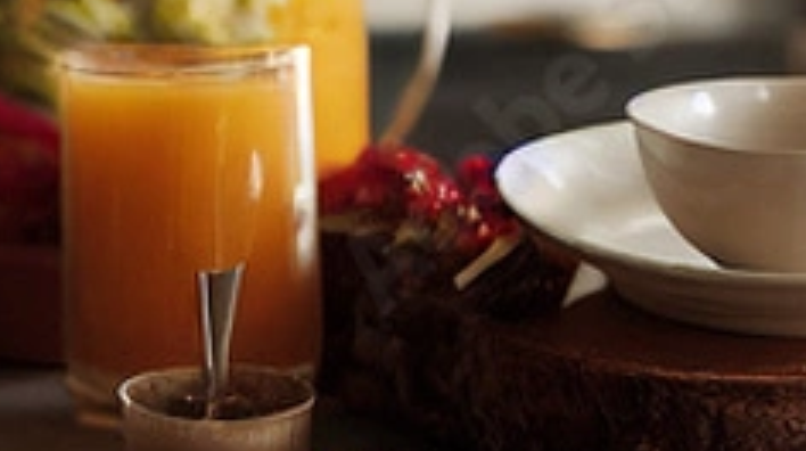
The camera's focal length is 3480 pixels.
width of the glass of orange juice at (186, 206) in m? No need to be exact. Around 0.09 m
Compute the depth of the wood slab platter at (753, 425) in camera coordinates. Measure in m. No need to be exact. Around 1.03 m
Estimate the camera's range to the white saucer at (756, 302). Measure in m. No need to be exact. Around 1.05 m
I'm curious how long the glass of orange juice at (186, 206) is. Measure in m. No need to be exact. Around 0.13 m
